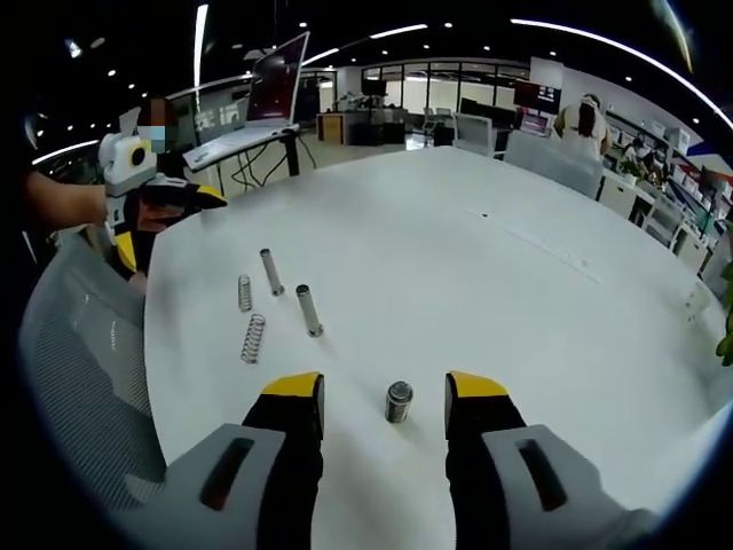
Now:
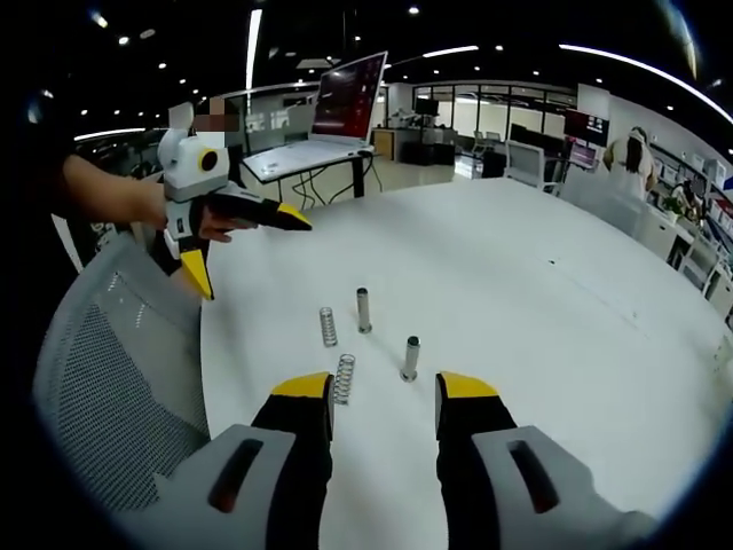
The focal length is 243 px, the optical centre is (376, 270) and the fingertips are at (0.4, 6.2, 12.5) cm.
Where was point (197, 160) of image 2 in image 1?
[128, 157]
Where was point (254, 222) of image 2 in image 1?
[182, 207]
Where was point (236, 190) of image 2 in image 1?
[164, 180]
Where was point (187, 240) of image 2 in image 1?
[121, 226]
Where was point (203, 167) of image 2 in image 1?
[133, 163]
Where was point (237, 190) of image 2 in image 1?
[165, 180]
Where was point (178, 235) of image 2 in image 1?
[114, 223]
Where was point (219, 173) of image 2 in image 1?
[147, 166]
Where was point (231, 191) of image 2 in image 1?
[159, 182]
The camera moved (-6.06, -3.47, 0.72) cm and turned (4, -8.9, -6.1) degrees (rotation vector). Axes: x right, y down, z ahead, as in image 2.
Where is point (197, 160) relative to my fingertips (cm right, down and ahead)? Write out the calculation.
In image 1: (128, 157)
Lens distortion: too large to triangulate
Depth by eye ≈ 17.7 cm
Right of the camera ≈ -18.1 cm
Down from the camera ≈ -11.1 cm
From the fingertips = (right, down, depth) - fingertips = (-18.1, -11.1, 17.7) - (0.4, 6.2, 12.5) = (-18.5, -17.3, 5.2) cm
Between the fingers? no
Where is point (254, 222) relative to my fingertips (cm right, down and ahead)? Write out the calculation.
In image 1: (182, 207)
Lens distortion: too large to triangulate
Depth by eye ≈ 26.8 cm
Right of the camera ≈ -15.0 cm
Down from the camera ≈ -5.9 cm
From the fingertips = (right, down, depth) - fingertips = (-15.0, -5.9, 26.8) - (0.4, 6.2, 12.5) = (-15.4, -12.1, 14.3) cm
Between the fingers? no
